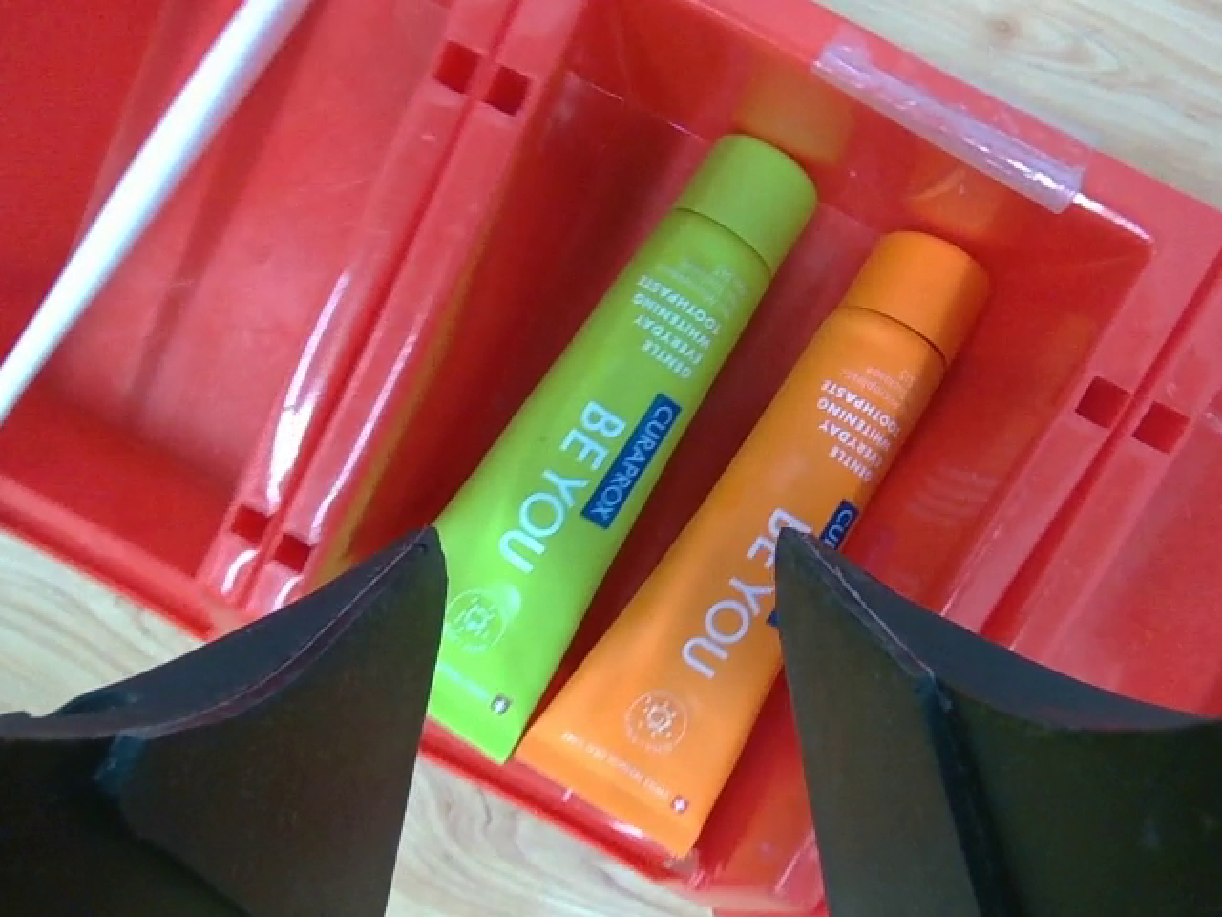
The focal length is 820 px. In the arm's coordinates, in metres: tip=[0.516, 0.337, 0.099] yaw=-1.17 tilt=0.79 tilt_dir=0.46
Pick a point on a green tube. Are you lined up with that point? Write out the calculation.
Green tube: pixel (537, 520)
Where the gripper would land if lowered straight down: (594, 523)
Offset right in the picture ≈ -0.012 m
Offset up in the picture ≈ 0.001 m
Picture right, in the arm's axes = (cos(yaw), sin(yaw)) = (cos(-1.17), sin(-1.17)) = (0.390, -0.921)
Picture up, in the arm's axes = (-sin(yaw), cos(yaw)) = (0.921, 0.390)
Move = offset right × picture right + offset up × picture up = -0.012 × (0.390, -0.921) + 0.001 × (0.921, 0.390) = (-0.004, 0.011) m
Goal = tip + move = (0.516, 0.337) + (-0.004, 0.011) = (0.512, 0.348) m
Length of the move = √((-0.004)² + 0.011²) = 0.012 m
Lined up (within 0.02 m)? 0.012 < 0.02, so yes
